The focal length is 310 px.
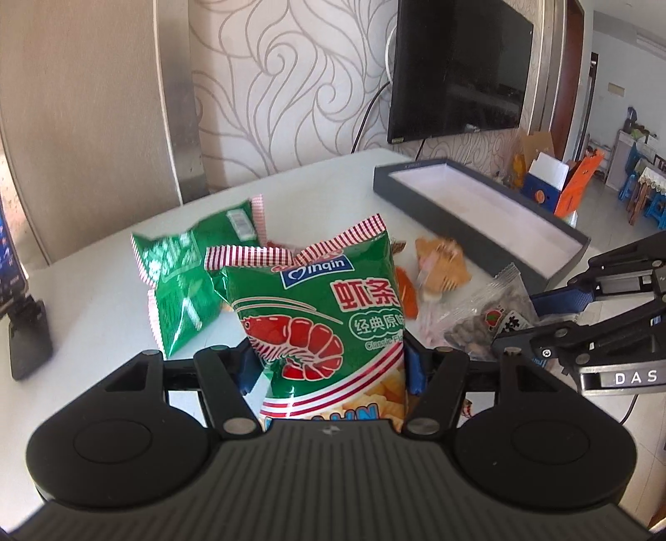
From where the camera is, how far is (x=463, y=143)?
1083 millimetres

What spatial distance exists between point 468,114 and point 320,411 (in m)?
1.041

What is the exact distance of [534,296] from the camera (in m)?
0.179

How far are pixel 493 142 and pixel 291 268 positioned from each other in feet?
4.806

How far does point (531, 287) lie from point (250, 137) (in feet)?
1.840

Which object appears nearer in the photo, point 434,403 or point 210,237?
point 434,403

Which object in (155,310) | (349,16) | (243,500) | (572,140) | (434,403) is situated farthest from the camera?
(572,140)

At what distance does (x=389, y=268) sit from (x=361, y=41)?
0.696 meters

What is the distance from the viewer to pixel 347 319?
4.72 inches

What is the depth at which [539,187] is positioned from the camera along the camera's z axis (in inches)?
47.13

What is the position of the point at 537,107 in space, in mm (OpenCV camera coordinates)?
(1223, -916, 1390)

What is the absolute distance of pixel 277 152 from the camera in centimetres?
64.5

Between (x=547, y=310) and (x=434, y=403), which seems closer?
(x=434, y=403)

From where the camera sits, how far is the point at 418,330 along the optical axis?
26.3cm

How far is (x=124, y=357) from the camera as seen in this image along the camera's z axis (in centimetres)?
22.5

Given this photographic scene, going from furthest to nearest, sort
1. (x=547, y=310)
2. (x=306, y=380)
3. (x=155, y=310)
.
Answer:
(x=155, y=310) → (x=547, y=310) → (x=306, y=380)

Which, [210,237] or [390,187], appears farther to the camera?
[390,187]

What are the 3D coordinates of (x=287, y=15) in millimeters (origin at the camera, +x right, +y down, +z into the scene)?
(-90, -490, 474)

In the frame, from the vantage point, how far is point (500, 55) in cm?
81.7

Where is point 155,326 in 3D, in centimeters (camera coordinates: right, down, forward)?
(-14.9, 5.5, 22.8)

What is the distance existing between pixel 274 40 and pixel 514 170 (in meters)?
1.463

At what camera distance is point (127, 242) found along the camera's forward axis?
0.364m

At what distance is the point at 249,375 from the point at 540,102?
2.047m
